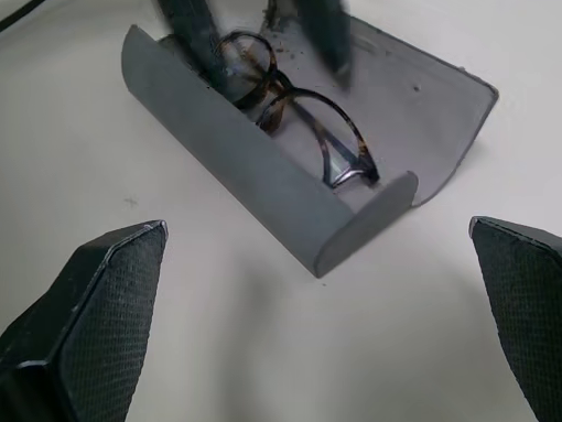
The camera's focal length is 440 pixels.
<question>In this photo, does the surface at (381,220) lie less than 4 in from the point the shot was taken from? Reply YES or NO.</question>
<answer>NO</answer>
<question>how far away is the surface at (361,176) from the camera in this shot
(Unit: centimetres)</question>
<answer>20.4 cm</answer>
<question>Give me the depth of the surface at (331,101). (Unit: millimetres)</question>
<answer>236 mm</answer>
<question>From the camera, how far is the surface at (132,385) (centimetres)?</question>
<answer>7.9 cm</answer>
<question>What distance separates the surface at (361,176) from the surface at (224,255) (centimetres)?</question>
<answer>7.6 cm</answer>
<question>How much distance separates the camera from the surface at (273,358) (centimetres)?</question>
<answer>14.5 cm</answer>
